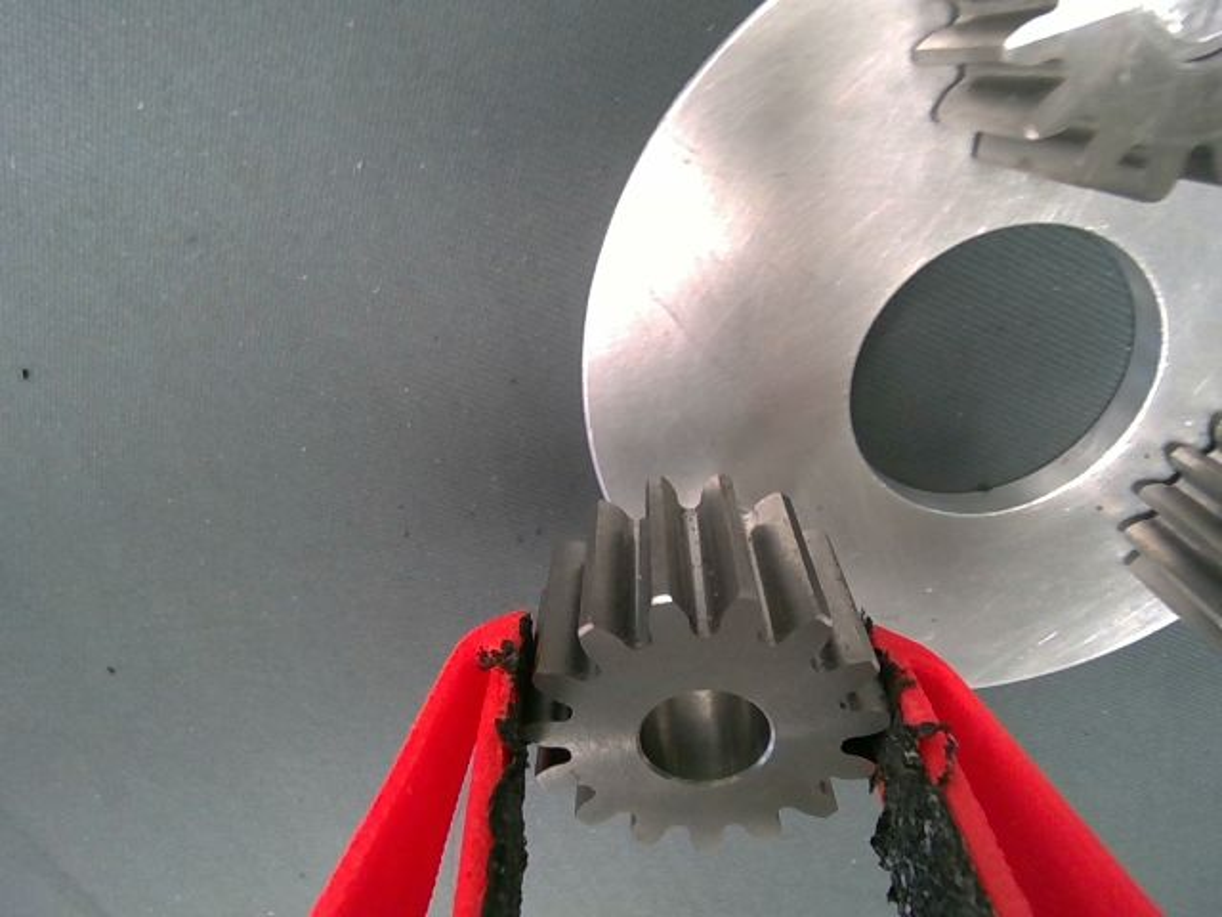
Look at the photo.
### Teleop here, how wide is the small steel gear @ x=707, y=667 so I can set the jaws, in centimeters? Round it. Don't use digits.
Four centimetres

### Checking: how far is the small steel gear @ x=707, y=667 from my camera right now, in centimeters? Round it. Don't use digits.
Eight centimetres

